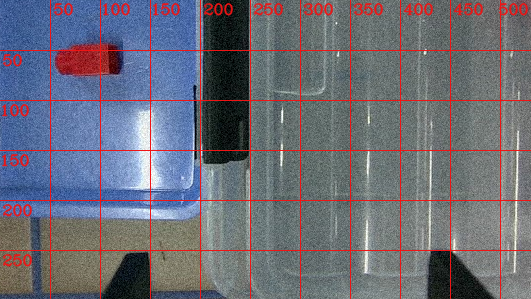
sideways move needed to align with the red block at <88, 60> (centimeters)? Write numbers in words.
Left: eighteen centimetres
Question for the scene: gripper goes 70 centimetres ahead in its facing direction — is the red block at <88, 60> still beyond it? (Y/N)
N
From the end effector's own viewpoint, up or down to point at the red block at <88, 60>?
Up
